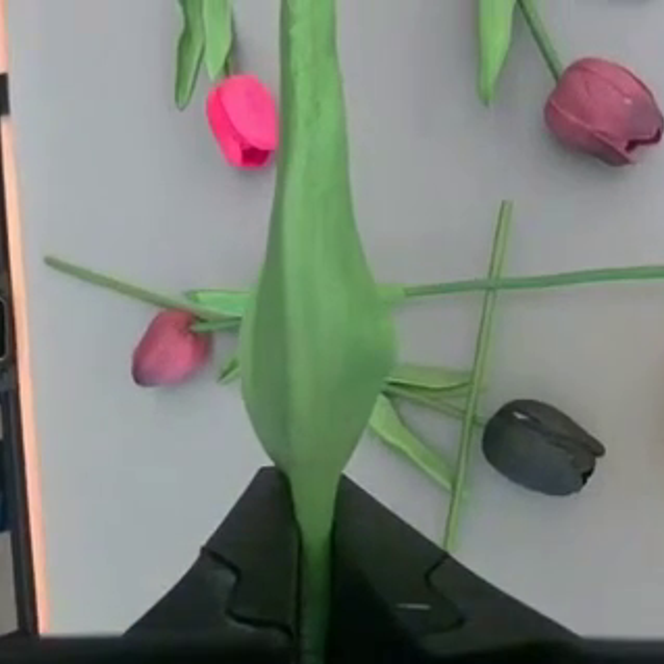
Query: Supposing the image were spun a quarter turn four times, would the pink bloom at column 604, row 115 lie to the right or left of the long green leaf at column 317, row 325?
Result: Right
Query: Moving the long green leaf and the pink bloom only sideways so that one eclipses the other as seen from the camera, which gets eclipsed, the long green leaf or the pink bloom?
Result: The pink bloom
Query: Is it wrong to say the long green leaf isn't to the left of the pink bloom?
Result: Yes
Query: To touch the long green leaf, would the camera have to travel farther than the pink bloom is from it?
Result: No
